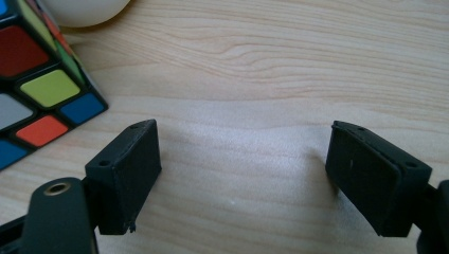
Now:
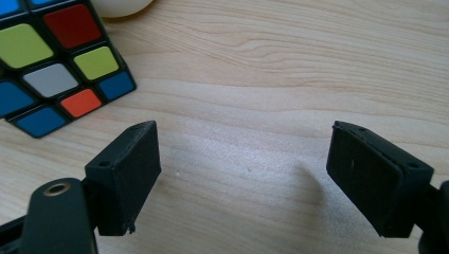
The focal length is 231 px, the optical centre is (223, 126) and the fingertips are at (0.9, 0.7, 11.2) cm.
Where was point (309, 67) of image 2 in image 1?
[302, 74]
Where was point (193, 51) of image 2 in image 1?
[172, 61]
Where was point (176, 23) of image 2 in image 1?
[153, 30]
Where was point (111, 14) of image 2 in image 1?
[79, 23]
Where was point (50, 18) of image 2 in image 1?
out of view
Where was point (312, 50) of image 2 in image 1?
[305, 54]
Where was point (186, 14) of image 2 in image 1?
[165, 18]
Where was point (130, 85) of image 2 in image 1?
[100, 105]
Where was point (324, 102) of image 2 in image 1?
[319, 115]
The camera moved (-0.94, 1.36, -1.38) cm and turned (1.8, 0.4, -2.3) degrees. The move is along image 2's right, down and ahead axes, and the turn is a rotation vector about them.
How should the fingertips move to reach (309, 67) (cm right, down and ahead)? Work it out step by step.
In image 1: (302, 74)
Lens distortion: small
Without the rotation = (302, 74) rotated by (-1.8, -0.4, 2.3) degrees = (302, 85)
Disparity in y = 85 − 67 = 18 px
Pixels from centre = 85 − 126 = -41 px
Depth = (focal length × move down − pixels from centre × move ahead) / disparity = (231 × 1.36 − (-41) × (-1.38)) / 18 = (314.16 − 56.58) / 18 = 257.58 / 18 = 14.3 cm
Right of the camera = (x − centre x) × depth / focal length = (309 − 223) × 14.3 / 231 = 5.3 cm
Down from the camera = (y − centre y) × depth / focal length = (67 − 126) × 14.3 / 231 = -3.7 cm
Offset = (right, down, depth) − fingertips = (5.3, -3.7, 14.3) − (0.9, 0.7, 11.2) = (4.4, -4.4, 3.1) cm
Between the fingers? no
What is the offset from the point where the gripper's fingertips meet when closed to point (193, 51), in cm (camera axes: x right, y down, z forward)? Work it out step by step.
In image 1: (172, 61)
Lens distortion: small
Without the rotation = (172, 61) rotated by (-1.8, -0.4, 2.3) degrees = (173, 67)
Disparity in x = 173 − 193 = -20 px
Pixels from centre = 173 − 223 = -50 px
Depth = (focal length × move right − pixels from centre × move ahead) / disparity = (231 × (-0.94) − (-50) × (-1.38)) / (-20) = (-217.14 − 69) / (-20) = -286.14 / (-20) = 14.3 cm
Right of the camera = (x − centre x) × depth / focal length = (193 − 223) × 14.3 / 231 = -1.9 cm
Down from the camera = (y − centre y) × depth / focal length = (51 − 126) × 14.3 / 231 = -4.6 cm
Offset = (right, down, depth) − fingertips = (-1.9, -4.6, 14.3) − (0.9, 0.7, 11.2) = (-2.8, -5.3, 3.1) cm
Between the fingers? no
